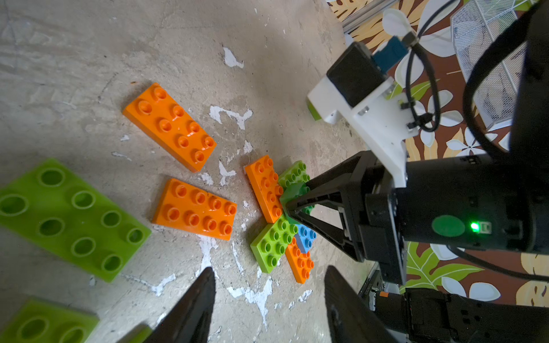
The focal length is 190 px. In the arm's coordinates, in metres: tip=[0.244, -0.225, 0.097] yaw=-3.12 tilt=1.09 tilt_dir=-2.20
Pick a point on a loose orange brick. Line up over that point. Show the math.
Loose orange brick: pixel (194, 208)
Going straight down, the gripper lands at: (186, 262)
Offset right in the image ≈ -0.004 m
Offset up in the image ≈ 0.038 m
Image right, in the arm's axes = (cos(yaw), sin(yaw)) = (cos(-3.12), sin(-3.12)) = (-1.000, -0.022)
Image up, in the arm's axes = (-sin(yaw), cos(yaw)) = (0.022, -1.000)
Move = offset right × image right + offset up × image up = -0.004 × (-1.000, -0.022) + 0.038 × (0.022, -1.000) = (0.005, -0.038) m
Target = tip + move = (0.244, -0.225) + (0.005, -0.038) = (0.249, -0.263) m
Distance to move = √(0.005² + (-0.038)²) = 0.038 m
Already lined up (within 0.02 m)? 0.038 ≥ 0.02, so no
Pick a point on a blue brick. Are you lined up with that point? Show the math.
Blue brick: pixel (306, 237)
Going straight down, the gripper lands at: (186, 262)
Offset right in the image ≈ 0.146 m
Offset up in the image ≈ 0.016 m
Image right, in the arm's axes = (cos(yaw), sin(yaw)) = (cos(-3.12), sin(-3.12)) = (-1.000, -0.022)
Image up, in the arm's axes = (-sin(yaw), cos(yaw)) = (0.022, -1.000)
Move = offset right × image right + offset up × image up = 0.146 × (-1.000, -0.022) + 0.016 × (0.022, -1.000) = (-0.146, -0.019) m
Target = tip + move = (0.244, -0.225) + (-0.146, -0.019) = (0.098, -0.244) m
Distance to move = √((-0.146)² + (-0.019)²) = 0.147 m
Lined up (within 0.02 m)? 0.147 ≥ 0.02, so no
